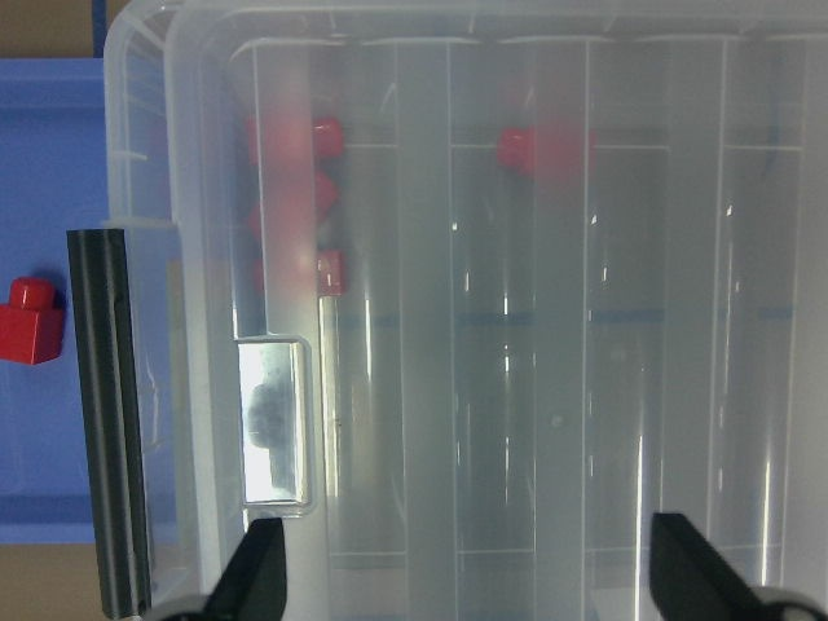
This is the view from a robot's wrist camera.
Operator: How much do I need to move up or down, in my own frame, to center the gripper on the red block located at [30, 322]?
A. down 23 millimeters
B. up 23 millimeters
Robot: B
